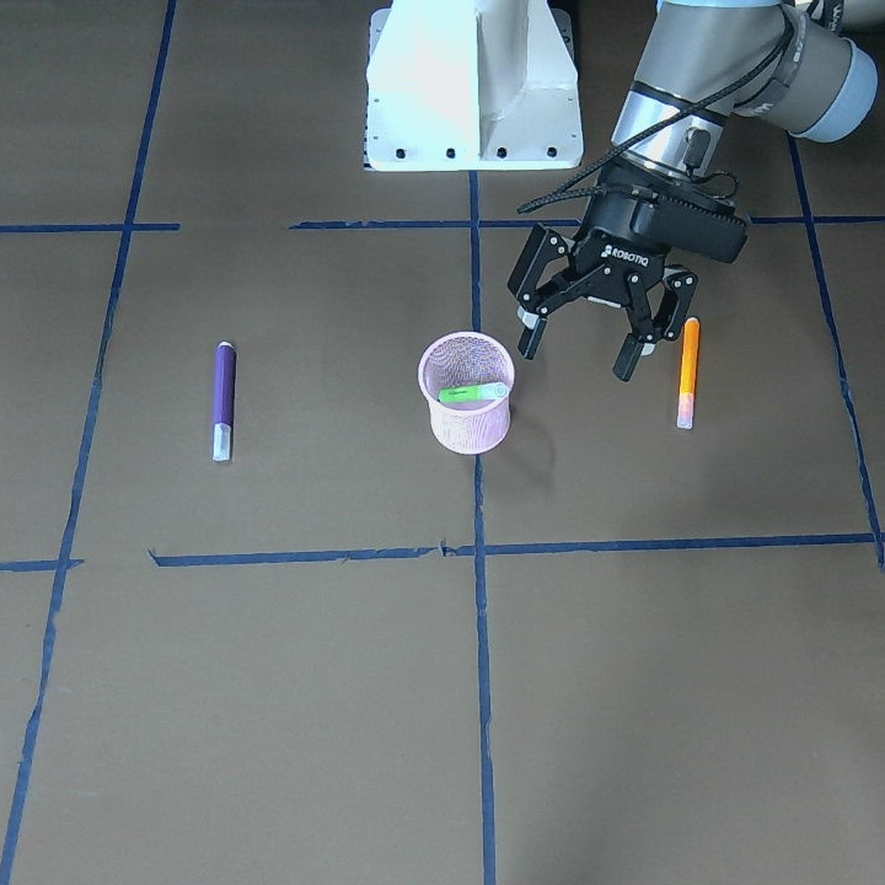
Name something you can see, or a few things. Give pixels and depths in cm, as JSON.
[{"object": "orange highlighter pen", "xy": [692, 333], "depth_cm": 93.8}, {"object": "pink mesh pen holder", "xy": [465, 375], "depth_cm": 89.6}, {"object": "purple highlighter pen", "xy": [225, 353], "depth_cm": 90.2}]
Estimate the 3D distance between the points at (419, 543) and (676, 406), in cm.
31.0
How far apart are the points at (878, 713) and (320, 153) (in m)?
0.867
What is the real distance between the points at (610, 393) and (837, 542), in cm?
27.7
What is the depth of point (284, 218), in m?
0.984
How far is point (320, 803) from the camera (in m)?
0.733
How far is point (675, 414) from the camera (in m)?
0.910
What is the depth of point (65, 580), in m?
0.807
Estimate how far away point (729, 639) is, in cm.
80.9
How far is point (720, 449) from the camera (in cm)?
88.9
